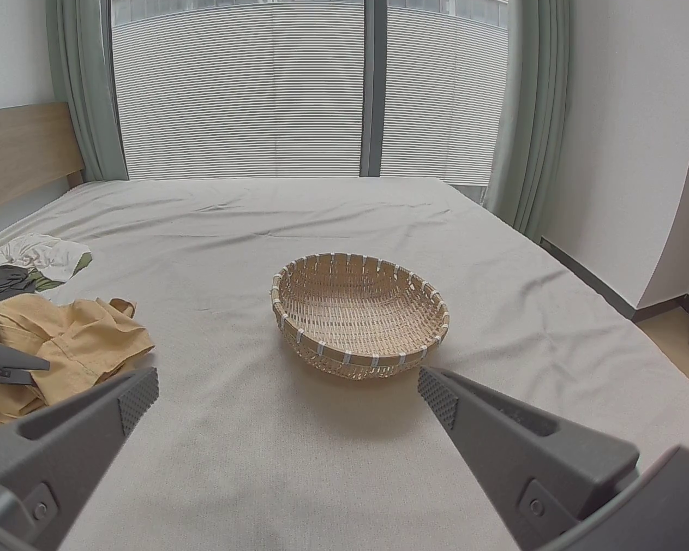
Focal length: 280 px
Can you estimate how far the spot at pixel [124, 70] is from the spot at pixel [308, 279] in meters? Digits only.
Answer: 1.557
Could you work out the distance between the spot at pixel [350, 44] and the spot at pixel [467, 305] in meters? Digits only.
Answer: 1.336
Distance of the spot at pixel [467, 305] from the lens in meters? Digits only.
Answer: 0.557
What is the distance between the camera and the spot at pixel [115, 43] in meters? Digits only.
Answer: 0.849
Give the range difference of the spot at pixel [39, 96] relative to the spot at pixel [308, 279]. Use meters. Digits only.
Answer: 0.164
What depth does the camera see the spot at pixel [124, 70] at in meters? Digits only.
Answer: 0.940
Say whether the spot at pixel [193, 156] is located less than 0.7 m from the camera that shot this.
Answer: No
